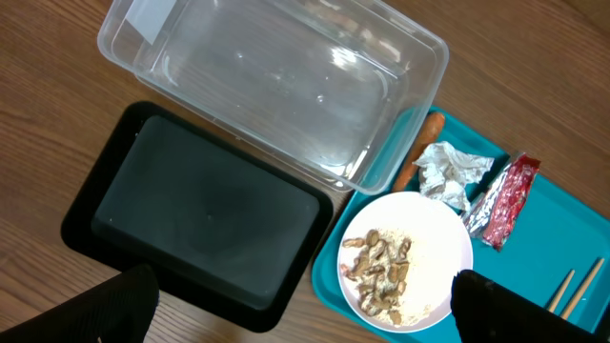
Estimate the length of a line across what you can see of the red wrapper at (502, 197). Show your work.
Physical size ≈ 12.2 cm
Edge pixels: (478, 237), (528, 158)
Size in pixels = √((528 - 478)² + (237 - 158)²) = 93 px
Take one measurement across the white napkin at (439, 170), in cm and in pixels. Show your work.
Physical size ≈ 8.0 cm
Edge pixels: (415, 161), (472, 182)
Size in pixels = √((472 - 415)² + (182 - 161)²) = 61 px
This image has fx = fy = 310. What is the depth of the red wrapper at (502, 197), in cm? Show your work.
Depth = focal length × physical size / size in pixels = 310 × 12.2 / 93 = 40.7 cm
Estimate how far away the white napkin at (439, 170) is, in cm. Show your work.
Depth = focal length × physical size / size in pixels = 310 × 8.0 / 61 = 40.7 cm
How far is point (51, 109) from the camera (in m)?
0.37
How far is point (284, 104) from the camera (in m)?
0.40
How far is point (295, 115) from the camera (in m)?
0.41
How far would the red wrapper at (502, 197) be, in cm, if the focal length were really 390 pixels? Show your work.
Depth = focal length × physical size / size in pixels = 390 × 12.2 / 93 = 51.2 cm
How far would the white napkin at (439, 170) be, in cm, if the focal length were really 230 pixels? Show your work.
Depth = focal length × physical size / size in pixels = 230 × 8.0 / 61 = 30.2 cm
